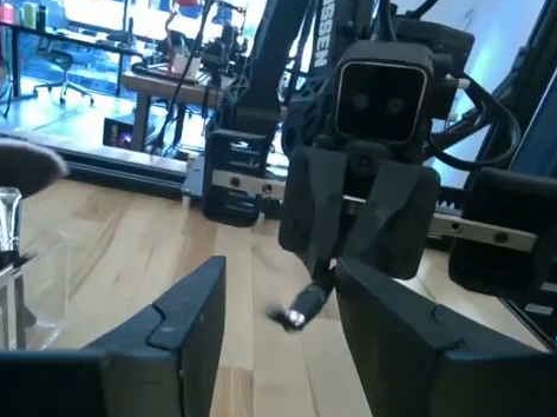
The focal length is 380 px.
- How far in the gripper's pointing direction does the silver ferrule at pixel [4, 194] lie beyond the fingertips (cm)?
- 15.1 cm
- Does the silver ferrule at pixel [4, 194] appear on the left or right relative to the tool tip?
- Left
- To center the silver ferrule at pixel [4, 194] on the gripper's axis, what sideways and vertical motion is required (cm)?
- 17.9 cm to the left; 2.5 cm down
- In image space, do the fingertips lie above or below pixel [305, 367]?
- Above
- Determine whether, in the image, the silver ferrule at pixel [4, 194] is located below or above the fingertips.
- Above
